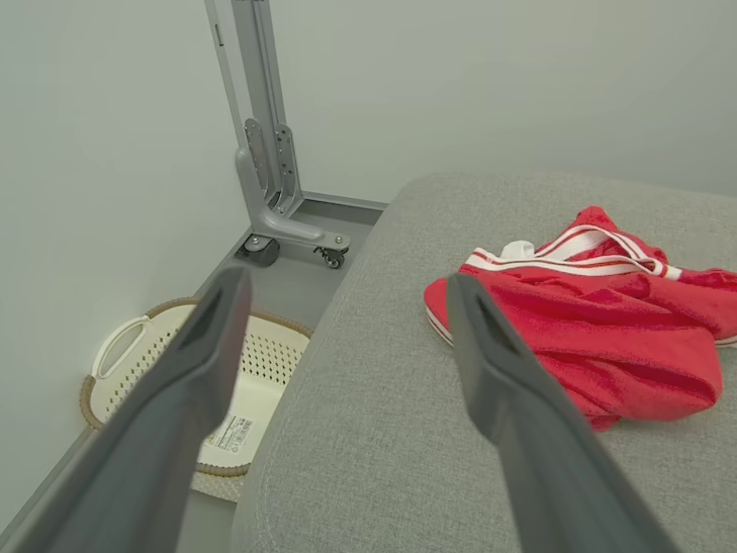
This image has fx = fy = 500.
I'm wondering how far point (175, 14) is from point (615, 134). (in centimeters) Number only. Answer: 68.6
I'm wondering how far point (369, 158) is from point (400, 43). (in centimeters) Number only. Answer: 22.3
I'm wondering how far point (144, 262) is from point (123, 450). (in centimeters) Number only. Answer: 68.8
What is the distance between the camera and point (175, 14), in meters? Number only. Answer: 0.647
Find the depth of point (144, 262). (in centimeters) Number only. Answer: 68.6
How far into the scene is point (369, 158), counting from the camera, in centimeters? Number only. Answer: 95.5
